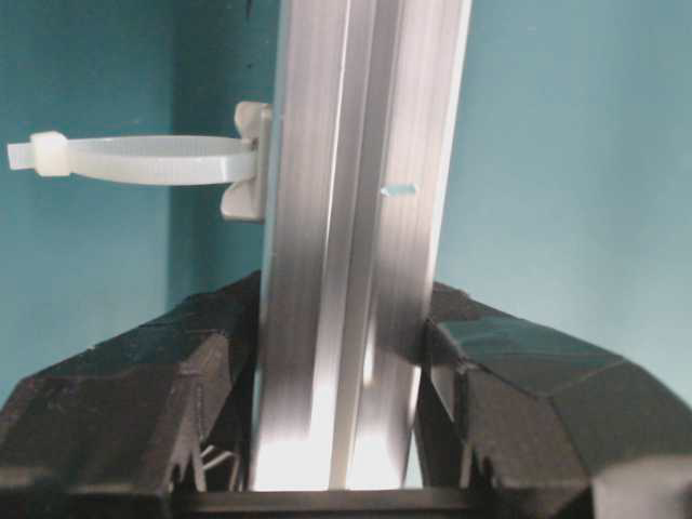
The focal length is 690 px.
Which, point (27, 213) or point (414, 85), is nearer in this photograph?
point (414, 85)

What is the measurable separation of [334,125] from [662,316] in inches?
5.79

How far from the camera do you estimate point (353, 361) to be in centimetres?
11.9

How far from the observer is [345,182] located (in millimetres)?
114

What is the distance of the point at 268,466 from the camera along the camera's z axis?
0.397 feet

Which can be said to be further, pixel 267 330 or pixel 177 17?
pixel 177 17

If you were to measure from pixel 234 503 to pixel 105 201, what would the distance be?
0.146 meters

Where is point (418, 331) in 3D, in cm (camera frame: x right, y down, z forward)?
(1.5, 1.3, 11.9)

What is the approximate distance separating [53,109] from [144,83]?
2.7 centimetres

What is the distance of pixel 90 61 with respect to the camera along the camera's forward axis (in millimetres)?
189

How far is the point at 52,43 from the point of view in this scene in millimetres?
187

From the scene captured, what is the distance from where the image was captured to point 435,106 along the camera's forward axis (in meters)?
0.113

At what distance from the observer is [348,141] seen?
113 millimetres

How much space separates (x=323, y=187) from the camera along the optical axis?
11.3 centimetres

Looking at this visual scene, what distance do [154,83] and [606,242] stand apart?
140mm

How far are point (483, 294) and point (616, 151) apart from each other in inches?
2.22

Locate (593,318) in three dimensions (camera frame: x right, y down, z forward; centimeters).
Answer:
(8.0, 2.0, 21.2)

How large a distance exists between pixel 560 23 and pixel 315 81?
10.8cm

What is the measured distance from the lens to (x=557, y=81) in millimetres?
193

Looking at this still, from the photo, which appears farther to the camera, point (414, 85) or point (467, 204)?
point (467, 204)

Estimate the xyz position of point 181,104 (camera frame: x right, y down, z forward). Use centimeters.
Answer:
(-4.2, -4.2, 19.1)
